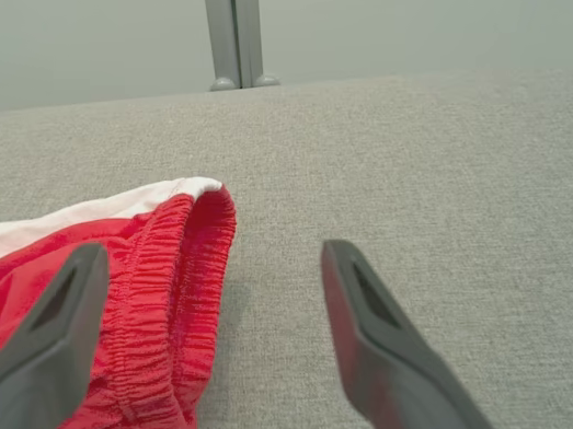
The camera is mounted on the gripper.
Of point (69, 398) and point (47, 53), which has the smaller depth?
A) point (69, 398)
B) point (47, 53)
A
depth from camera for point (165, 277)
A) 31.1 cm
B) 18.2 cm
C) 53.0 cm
B
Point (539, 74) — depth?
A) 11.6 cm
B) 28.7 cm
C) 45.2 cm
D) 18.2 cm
C
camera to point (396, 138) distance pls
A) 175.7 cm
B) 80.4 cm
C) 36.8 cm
C
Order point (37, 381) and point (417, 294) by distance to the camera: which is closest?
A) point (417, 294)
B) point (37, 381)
B
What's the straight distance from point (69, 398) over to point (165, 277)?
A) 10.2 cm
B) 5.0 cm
A
